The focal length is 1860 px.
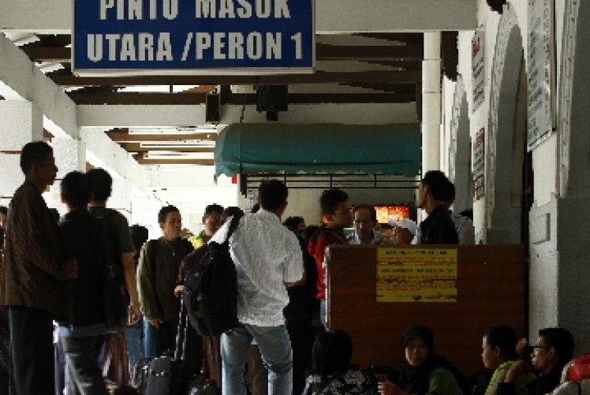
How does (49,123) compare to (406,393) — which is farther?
(49,123)

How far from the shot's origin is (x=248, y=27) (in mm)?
11342

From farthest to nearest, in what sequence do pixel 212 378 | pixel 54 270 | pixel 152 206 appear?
1. pixel 152 206
2. pixel 212 378
3. pixel 54 270

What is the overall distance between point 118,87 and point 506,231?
40.3ft

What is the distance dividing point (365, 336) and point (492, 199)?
359 centimetres

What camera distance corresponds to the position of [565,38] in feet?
31.0

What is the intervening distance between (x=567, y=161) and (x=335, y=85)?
1617 centimetres

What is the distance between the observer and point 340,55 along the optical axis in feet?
65.4

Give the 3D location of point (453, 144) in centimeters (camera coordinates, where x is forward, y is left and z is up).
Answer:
(1731, -148, 49)

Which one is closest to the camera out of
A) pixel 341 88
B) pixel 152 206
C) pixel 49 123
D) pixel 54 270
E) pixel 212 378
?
pixel 54 270

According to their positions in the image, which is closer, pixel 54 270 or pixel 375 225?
pixel 54 270

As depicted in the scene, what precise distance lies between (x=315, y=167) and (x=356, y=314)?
11732mm

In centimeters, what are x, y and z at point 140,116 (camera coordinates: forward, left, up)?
(2452, 204, 107)

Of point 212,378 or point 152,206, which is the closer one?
point 212,378

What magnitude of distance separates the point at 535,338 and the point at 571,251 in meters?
1.40

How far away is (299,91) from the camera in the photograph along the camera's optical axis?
25.9 meters

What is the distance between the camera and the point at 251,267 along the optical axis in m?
10.4

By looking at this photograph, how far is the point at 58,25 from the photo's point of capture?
14549 millimetres

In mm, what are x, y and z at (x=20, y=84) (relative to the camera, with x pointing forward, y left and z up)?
(18304, 2708, 1111)

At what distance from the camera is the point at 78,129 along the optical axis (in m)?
24.0

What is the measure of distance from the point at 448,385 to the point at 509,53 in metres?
3.81

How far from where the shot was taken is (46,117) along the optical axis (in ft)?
68.0

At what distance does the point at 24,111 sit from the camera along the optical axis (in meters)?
18.9
